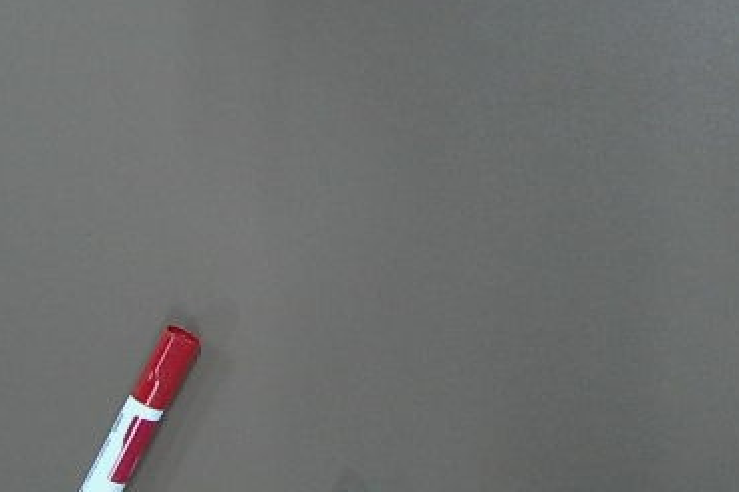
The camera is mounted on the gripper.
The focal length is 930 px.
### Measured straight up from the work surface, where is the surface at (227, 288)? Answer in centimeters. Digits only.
0.0

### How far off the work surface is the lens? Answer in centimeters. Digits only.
34.6

